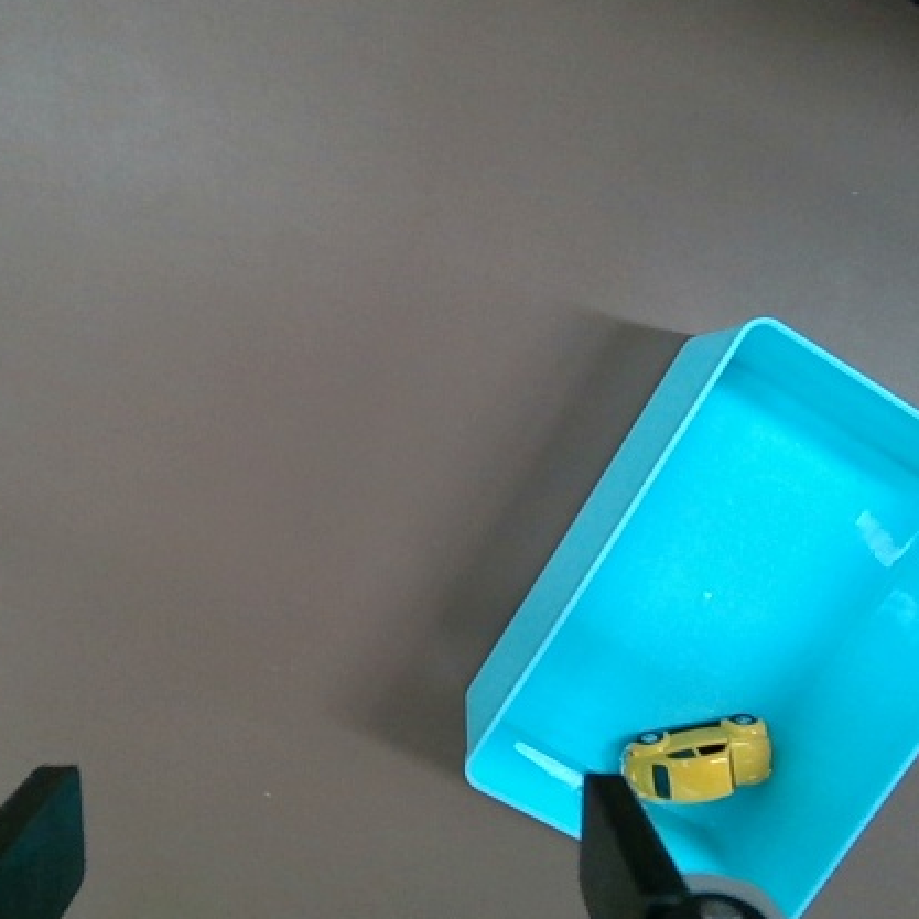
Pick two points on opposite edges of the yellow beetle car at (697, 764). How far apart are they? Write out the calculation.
Physical size ≈ 5.2 cm
Opposite edges: (690, 728), (706, 803)
Apparent size = √((706 − 690)² + (803 − 728)²) = 77 px
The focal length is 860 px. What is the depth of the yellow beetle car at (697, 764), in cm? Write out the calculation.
Distance = focal length × physical size / apparent size = 860 × 5.2 / 77 = 58.1 cm
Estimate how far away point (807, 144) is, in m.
0.55
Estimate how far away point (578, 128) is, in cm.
54.4
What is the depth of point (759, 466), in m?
0.59
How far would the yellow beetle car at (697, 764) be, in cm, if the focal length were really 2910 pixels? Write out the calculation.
Distance = focal length × physical size / apparent size = 2910 × 5.2 / 77 = 196.5 cm
